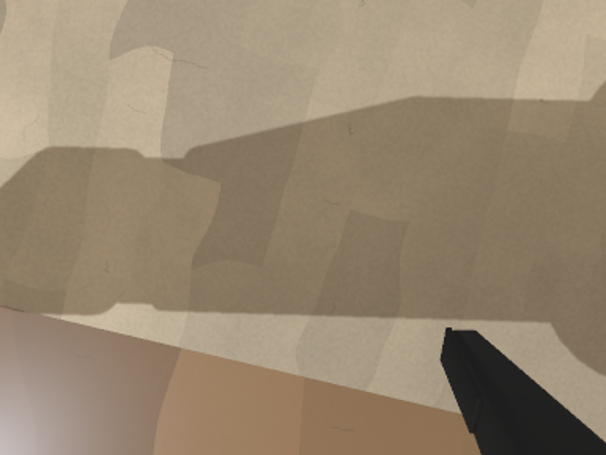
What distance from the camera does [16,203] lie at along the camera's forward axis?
0.379ft

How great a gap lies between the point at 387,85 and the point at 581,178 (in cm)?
4.1

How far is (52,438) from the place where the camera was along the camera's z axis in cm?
12.0

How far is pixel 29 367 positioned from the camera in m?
0.118

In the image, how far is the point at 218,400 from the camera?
0.121m

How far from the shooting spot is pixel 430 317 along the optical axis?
121 millimetres

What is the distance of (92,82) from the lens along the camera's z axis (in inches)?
4.52

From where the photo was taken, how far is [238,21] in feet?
0.379

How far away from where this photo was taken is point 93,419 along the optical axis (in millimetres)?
120

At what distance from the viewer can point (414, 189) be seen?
119 millimetres

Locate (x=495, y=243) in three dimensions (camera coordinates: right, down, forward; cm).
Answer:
(3.7, 0.3, 12.1)

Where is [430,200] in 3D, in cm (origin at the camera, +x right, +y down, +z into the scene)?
(2.4, -0.5, 12.0)

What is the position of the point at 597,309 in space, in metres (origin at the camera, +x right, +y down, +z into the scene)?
(0.057, 0.016, 0.123)
